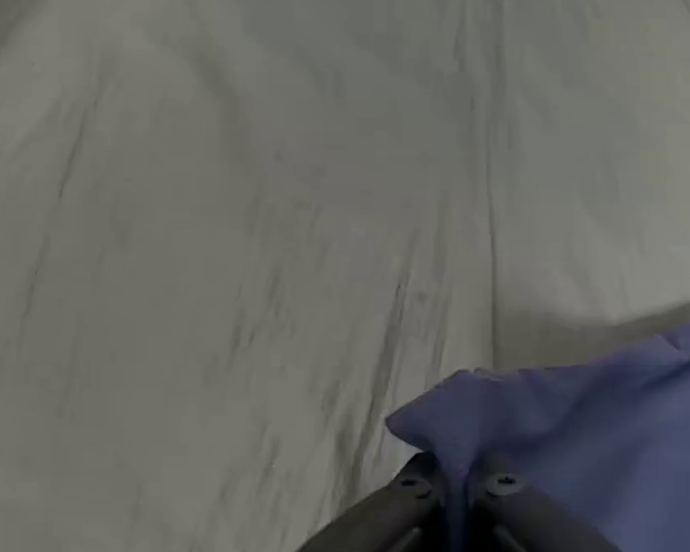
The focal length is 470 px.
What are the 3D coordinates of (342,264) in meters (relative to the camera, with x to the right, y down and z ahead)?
(-0.001, -0.006, 0.226)

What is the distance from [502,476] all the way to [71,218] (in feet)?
0.768

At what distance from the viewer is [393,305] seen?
219 mm

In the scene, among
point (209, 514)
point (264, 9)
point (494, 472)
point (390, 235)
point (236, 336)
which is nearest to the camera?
point (494, 472)

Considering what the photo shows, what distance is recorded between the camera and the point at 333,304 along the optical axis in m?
0.217

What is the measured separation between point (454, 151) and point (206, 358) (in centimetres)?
17.8

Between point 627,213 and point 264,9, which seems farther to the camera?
point 264,9

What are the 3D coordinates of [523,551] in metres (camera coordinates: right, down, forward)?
(0.028, 0.048, 0.067)

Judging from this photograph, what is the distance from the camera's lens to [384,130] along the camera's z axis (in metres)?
0.266

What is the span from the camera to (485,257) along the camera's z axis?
235 mm

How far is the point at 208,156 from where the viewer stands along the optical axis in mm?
246

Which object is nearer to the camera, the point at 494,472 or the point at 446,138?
the point at 494,472

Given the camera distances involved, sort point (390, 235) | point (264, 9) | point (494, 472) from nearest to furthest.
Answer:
point (494, 472) < point (390, 235) < point (264, 9)

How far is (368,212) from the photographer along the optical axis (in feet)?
0.787

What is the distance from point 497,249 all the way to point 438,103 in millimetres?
109

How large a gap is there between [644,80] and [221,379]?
411mm

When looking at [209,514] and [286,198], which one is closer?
[209,514]

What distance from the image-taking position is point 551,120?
0.288m

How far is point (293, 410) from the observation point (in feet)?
0.637

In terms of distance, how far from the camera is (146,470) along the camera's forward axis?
17.8 centimetres

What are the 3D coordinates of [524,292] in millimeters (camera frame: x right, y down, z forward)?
(92, 9, 228)

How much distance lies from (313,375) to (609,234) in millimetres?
193

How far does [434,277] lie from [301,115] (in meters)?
0.124
